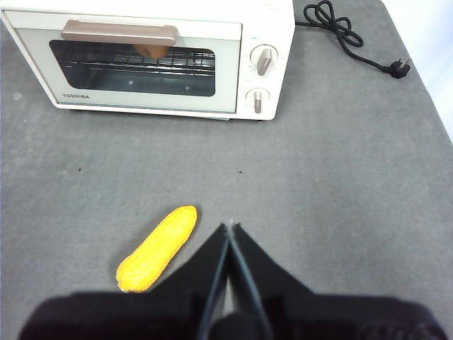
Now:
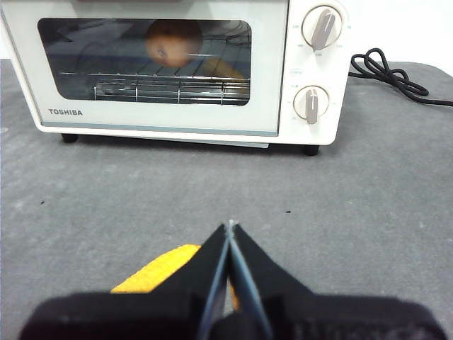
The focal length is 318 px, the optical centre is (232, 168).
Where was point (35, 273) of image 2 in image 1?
[95, 221]
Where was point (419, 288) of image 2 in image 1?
[303, 220]
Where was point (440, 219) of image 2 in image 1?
[329, 174]
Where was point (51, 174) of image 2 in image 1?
[75, 144]
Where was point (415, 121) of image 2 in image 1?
[341, 80]
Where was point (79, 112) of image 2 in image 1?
[86, 96]
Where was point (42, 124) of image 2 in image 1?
[57, 103]
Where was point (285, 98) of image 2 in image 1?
[240, 94]
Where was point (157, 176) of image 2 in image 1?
[152, 143]
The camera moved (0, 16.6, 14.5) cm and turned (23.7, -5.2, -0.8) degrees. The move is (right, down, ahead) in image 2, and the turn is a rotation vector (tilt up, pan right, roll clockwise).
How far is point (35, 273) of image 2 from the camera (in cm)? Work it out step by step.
Match in image 1: (95, 221)
Lens distortion: small
With the camera's turn undone = (95, 221) rotated by (-23.7, 5.2, 0.8) degrees = (106, 368)
Parallax in y = 368 - 273 = 95 px
Pixels from centre = 368 - 168 = 200 px
Depth = (focal length × move down - pixels from centre × move ahead) / parallax = (318 × 16.6 - 200 × 14.5) / 95 = (5278.8 - 2900) / 95 = 2378.8 / 95 = 25.0 cm
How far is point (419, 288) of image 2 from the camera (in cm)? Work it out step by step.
Match in image 1: (303, 220)
Lens distortion: small
With the camera's turn undone = (303, 220) rotated by (-23.7, 5.2, 0.8) degrees = (348, 380)
Parallax in y = 380 - 288 = 92 px
Pixels from centre = 380 - 168 = 212 px
Depth = (focal length × move down - pixels from centre × move ahead) / parallax = (318 × 16.6 - 212 × 14.5) / 92 = (5278.8 - 3074) / 92 = 2204.8 / 92 = 24.0 cm
